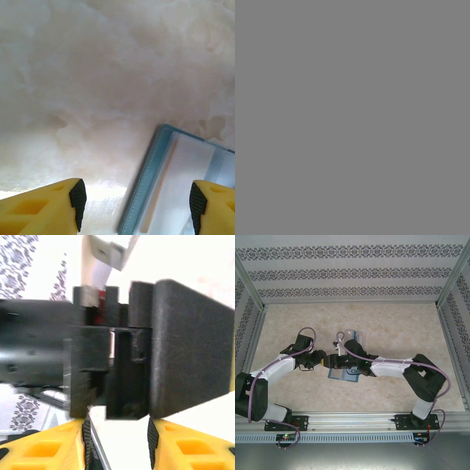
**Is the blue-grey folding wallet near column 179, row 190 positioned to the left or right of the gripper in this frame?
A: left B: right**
B

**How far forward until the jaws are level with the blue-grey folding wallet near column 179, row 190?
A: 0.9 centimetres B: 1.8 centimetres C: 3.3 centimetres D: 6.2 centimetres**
D

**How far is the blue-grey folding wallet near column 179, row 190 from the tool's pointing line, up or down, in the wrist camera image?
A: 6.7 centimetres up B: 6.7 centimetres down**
B

